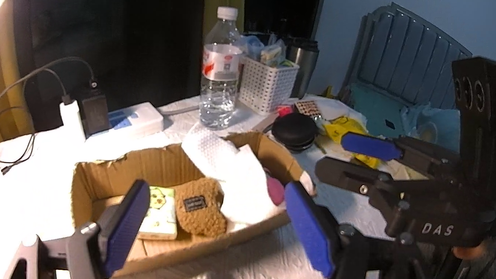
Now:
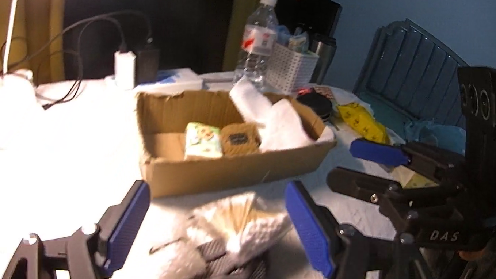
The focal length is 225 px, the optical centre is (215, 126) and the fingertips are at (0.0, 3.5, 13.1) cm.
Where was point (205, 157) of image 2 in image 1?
[156, 233]
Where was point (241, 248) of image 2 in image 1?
out of view
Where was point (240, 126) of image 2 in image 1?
[196, 185]
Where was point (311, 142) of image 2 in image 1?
[280, 208]
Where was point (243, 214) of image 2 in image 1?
out of view
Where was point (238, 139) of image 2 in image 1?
[194, 203]
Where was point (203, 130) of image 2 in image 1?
[153, 195]
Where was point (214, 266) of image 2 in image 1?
out of view
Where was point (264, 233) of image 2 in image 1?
out of view
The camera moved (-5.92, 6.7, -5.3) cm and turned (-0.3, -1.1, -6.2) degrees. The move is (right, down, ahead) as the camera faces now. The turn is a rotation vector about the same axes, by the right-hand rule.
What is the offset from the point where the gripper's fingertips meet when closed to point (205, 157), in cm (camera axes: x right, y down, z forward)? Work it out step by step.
In image 1: (156, 233)
Lens distortion: too large to triangulate
Depth ≈ 26.7 cm
Right of the camera = (x − centre x) × depth ÷ focal length = (205 − 215) × 26.7 ÷ 225 = -1.2 cm
Down from the camera = (y − centre y) × depth ÷ focal length = (157 − 126) × 26.7 ÷ 225 = 3.7 cm
Offset = (right, down, depth) − fingertips = (-1.2, 3.7, 26.7) − (0.0, 3.5, 13.1) = (-1.2, 0.2, 13.6) cm
Would closing now pinch that exact spot? no
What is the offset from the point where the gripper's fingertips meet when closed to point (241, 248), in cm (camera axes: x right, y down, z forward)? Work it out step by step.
In image 1: out of view, so can't triangulate
Depth ≈ 15.3 cm
Right of the camera ≈ 2.0 cm
Down from the camera ≈ 9.3 cm
Offset = (right, down, depth) − fingertips = (2.0, 9.3, 15.3) − (0.0, 3.5, 13.1) = (2.0, 5.8, 2.2) cm
Would closing now pinch that exact spot? no
